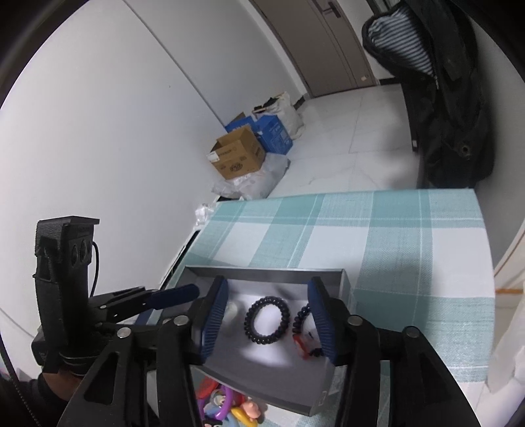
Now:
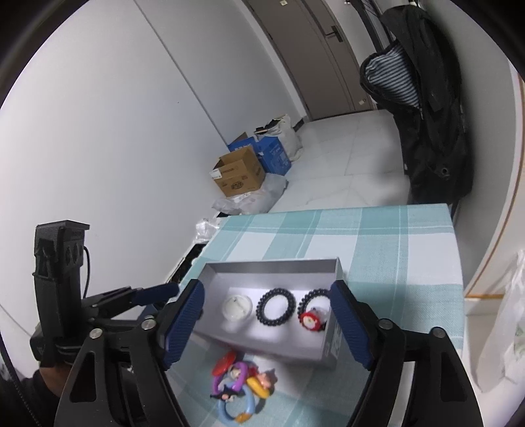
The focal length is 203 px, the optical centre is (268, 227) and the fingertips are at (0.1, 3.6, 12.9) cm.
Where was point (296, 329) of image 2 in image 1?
[291, 351]
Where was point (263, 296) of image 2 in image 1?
[253, 305]
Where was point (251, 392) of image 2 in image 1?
[237, 422]
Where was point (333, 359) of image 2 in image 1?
[332, 397]
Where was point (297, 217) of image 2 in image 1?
[296, 203]
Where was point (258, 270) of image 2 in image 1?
[245, 277]
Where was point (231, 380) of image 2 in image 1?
[215, 406]
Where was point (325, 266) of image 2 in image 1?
[328, 279]
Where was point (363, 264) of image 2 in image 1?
[377, 267]
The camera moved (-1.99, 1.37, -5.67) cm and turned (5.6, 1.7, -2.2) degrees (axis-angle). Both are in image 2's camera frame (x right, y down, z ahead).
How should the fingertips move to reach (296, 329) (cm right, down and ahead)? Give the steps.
Same point in image 1: (291, 351)
Lens distortion: too large to triangulate
Estimated depth ≈ 20.5 cm
Right of the camera ≈ 3.2 cm
Down from the camera ≈ 11.4 cm
Offset = (right, down, depth) − fingertips = (3.2, 11.4, 20.5) − (0.1, 3.6, 12.9) = (3.1, 7.8, 7.6) cm
Between the fingers? no
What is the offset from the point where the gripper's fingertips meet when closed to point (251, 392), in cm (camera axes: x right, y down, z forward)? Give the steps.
Same point in image 1: (237, 422)
Lens distortion: too large to triangulate
Estimated depth ≈ 14.8 cm
Right of the camera ≈ -1.6 cm
Down from the camera ≈ 16.0 cm
Offset = (right, down, depth) − fingertips = (-1.6, 16.0, 14.8) − (0.1, 3.6, 12.9) = (-1.7, 12.4, 1.9) cm
Between the fingers? no
